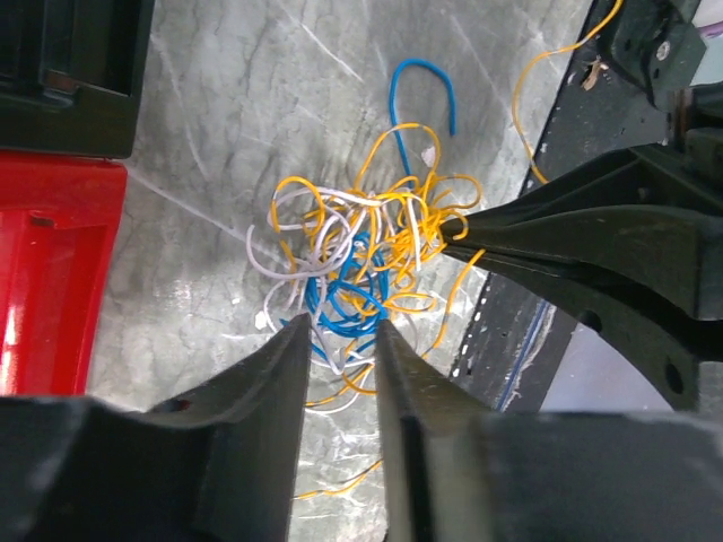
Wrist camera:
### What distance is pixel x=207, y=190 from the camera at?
6 in

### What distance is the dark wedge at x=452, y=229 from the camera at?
7 in

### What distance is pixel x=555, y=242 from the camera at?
5 in

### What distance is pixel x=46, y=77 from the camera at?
3 in

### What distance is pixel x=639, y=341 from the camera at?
5 in

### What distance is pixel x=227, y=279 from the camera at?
7 in

